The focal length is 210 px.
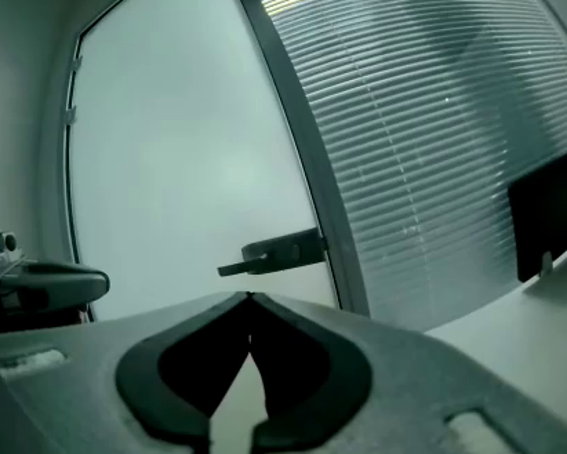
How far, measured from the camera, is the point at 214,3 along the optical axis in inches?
16.07

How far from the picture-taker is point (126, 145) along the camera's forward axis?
488 mm

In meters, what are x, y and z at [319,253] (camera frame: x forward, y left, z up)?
(0.417, -0.071, -0.052)

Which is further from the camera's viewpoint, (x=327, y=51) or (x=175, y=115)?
(x=175, y=115)

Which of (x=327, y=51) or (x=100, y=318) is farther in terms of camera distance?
(x=100, y=318)

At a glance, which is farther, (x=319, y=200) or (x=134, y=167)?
(x=134, y=167)

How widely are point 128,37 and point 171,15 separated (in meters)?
0.207

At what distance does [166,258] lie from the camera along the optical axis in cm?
50.4

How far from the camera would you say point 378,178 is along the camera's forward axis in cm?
42.3

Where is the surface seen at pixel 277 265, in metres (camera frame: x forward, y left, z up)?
(0.428, 0.010, -0.079)

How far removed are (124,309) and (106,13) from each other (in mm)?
1323

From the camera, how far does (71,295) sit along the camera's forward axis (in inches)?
5.09

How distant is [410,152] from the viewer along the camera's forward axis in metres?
0.408

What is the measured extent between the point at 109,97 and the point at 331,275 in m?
0.897

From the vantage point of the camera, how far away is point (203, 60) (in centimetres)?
43.7

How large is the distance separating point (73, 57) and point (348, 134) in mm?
1270

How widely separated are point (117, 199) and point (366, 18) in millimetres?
882

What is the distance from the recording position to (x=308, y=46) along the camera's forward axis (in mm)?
397

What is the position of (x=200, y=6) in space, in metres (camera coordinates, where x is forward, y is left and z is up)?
(0.412, 0.253, 0.723)

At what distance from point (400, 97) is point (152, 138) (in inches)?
25.76

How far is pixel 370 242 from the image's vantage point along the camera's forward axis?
1.428 ft
